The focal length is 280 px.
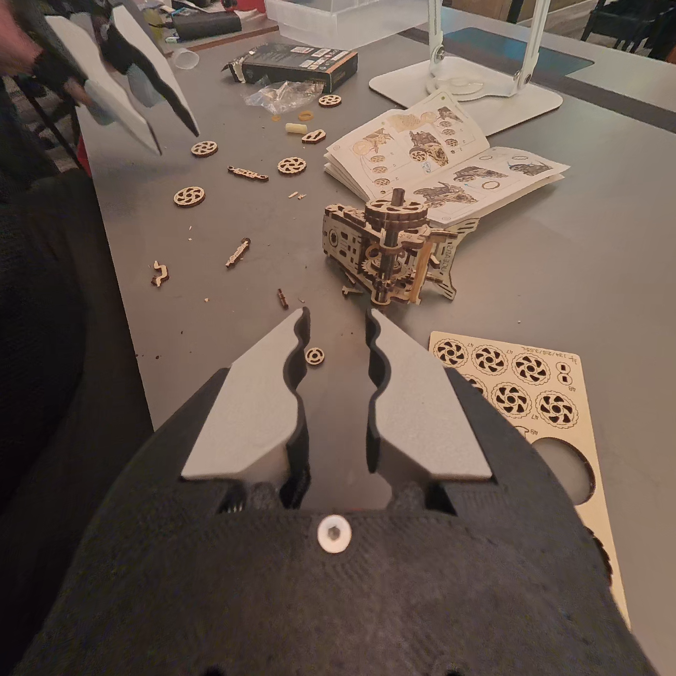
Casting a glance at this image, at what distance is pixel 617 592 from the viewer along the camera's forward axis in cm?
12.3

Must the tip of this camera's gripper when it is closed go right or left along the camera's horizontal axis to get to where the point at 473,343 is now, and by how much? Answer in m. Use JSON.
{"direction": "right", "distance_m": 0.090}

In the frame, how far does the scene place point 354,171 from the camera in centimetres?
28.0

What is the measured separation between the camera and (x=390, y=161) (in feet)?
0.930

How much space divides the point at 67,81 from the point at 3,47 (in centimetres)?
4.4

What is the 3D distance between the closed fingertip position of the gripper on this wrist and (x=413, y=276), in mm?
63

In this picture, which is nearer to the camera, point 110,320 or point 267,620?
point 267,620

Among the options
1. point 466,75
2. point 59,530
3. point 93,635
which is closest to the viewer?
point 93,635

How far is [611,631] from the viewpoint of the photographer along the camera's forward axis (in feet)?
0.139

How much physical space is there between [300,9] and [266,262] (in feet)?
1.828

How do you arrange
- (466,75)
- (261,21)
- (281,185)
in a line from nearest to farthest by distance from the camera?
1. (281,185)
2. (466,75)
3. (261,21)

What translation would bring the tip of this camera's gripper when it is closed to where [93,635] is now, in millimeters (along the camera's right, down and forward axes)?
(-34, 55, -114)

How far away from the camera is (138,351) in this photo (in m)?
0.206

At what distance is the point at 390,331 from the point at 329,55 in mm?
531

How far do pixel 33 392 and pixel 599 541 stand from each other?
31.7cm

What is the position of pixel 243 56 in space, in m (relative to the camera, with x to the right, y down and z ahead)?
(-0.150, -0.448, 0.451)

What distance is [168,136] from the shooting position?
14.99 inches

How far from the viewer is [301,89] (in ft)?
1.343

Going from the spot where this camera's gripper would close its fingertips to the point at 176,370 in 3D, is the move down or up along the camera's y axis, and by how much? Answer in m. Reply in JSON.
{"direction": "down", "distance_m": 0.037}

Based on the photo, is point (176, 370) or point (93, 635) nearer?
point (93, 635)

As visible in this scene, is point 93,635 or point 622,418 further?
point 622,418

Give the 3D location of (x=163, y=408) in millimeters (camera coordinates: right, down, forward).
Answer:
(-112, 45, 183)

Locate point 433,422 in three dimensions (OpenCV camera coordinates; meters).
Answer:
(0.025, 0.022, 0.075)

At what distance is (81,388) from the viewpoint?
19.5 centimetres

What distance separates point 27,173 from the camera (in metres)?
0.308

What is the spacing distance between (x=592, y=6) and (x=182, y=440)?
15.349 feet

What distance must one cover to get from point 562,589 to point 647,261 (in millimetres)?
286
